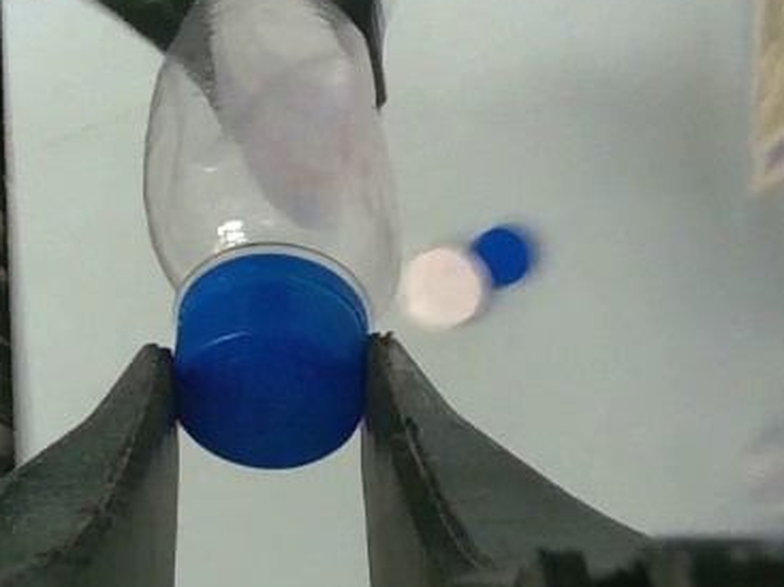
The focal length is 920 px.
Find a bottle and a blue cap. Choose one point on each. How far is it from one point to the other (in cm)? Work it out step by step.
Bottle: at (265, 152), depth: about 15.5 cm
Blue cap: at (272, 319), depth: about 12.8 cm
Offset in the image plane: about 2.6 cm
Depth offset = 15.5 - 12.8 = 2.7 cm
Distance = sqrt(offset in the image plane^2 + depth offset^2) = sqrt(2.6^2 + 2.7^2) = 3.7 cm
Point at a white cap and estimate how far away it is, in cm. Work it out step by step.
Location: (441, 276)
Edge pixels: (405, 307), (481, 268)
Span in pixels = sqrt((481 - 405)^2 + (307 - 268)^2) = 85 px
True span: about 4.3 cm
Depth = focal length * true span / span in pixels = 920 * 4.3 / 85 = 46.5 cm
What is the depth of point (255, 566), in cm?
41.6
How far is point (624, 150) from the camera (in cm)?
50.3
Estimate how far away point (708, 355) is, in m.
0.479
